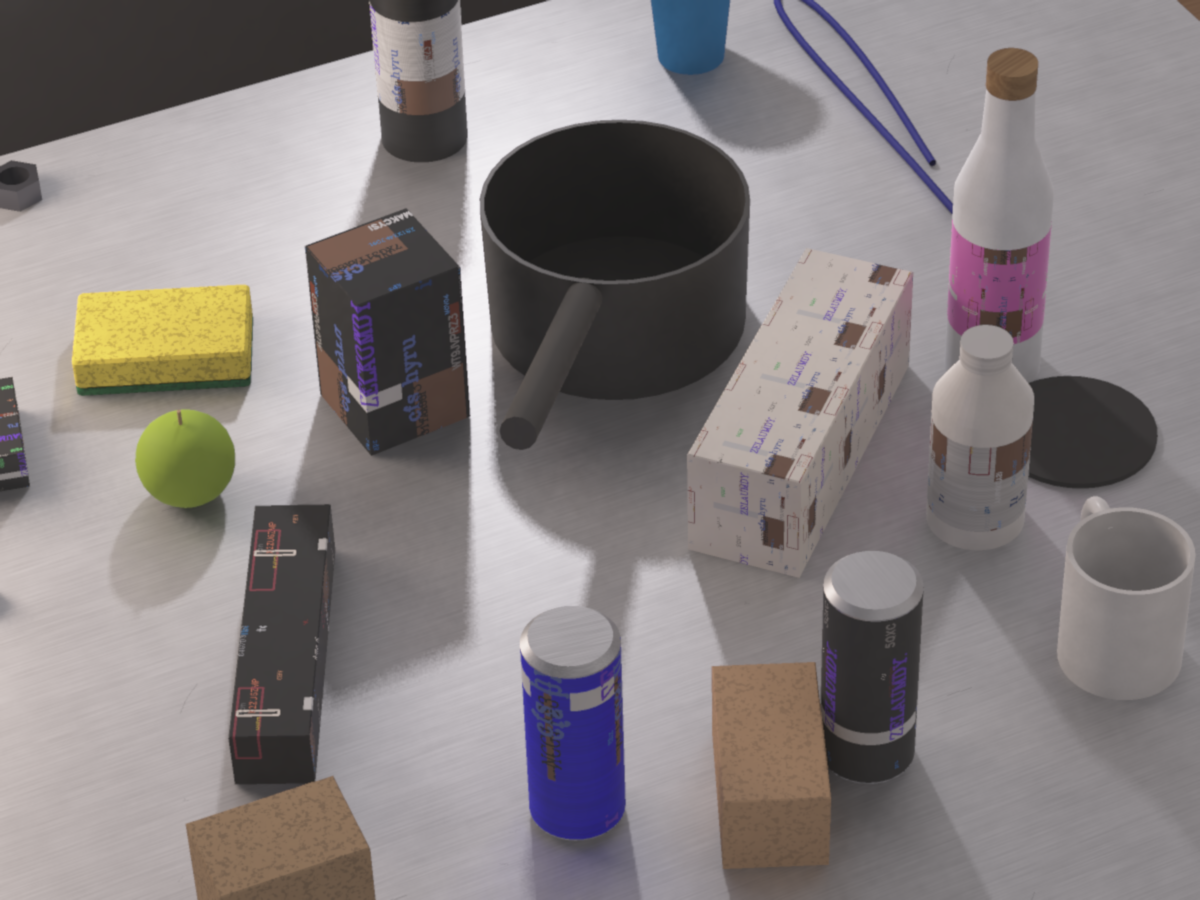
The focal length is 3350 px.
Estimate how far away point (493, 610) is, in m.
1.96
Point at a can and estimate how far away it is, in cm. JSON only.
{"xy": [573, 722], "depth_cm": 175.5}
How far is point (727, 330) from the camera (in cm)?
210.6
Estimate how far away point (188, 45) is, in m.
2.51
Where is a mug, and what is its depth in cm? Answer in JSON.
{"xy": [1124, 601], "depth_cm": 184.0}
